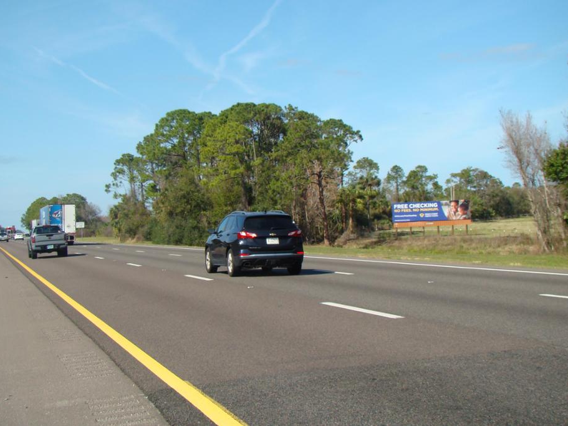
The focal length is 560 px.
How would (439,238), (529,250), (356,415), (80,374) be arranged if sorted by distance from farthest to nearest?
(439,238)
(529,250)
(80,374)
(356,415)

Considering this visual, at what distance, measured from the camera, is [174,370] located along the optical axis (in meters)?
6.23

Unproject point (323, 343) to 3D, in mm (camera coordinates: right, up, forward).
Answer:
(512, -1673, 7245)

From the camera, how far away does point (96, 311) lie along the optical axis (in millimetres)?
10772

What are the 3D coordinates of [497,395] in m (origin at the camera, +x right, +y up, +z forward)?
(1.88, -1.61, 4.99)

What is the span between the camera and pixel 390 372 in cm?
582

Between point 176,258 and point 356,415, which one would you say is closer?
point 356,415

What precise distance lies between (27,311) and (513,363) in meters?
9.22

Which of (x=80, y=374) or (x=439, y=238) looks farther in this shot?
(x=439, y=238)

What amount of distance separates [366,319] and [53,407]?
5060 mm

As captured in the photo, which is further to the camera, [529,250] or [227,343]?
[529,250]

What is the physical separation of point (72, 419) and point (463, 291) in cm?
904

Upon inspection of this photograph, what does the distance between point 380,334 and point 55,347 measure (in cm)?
447

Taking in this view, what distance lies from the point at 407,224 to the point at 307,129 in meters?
12.7

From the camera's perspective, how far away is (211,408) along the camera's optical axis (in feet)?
16.0

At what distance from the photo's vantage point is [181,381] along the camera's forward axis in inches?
227

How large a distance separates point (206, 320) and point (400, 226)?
43.7 m

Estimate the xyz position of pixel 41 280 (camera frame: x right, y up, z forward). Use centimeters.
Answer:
(-774, -215, 1790)

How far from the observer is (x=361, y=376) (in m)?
5.72

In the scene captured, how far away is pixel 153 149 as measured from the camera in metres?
71.0

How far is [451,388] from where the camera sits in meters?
5.23

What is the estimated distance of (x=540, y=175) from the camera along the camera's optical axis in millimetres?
27930

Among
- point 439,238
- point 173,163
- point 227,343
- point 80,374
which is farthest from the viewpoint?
point 173,163
